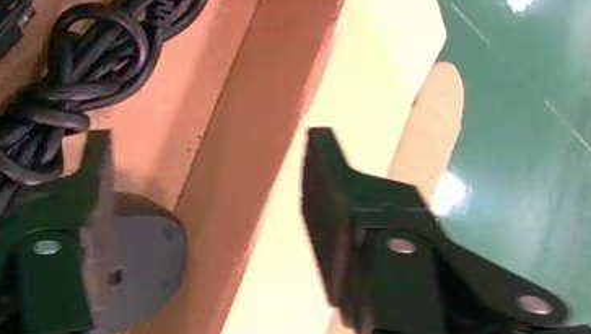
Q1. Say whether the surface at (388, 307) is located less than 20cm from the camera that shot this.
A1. Yes.

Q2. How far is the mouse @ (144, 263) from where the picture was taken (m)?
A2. About 0.310m.

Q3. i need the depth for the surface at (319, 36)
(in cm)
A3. About 33.6cm.

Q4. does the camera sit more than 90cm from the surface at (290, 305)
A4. No.

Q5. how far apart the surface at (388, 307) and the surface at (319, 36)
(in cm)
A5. About 24.4cm.

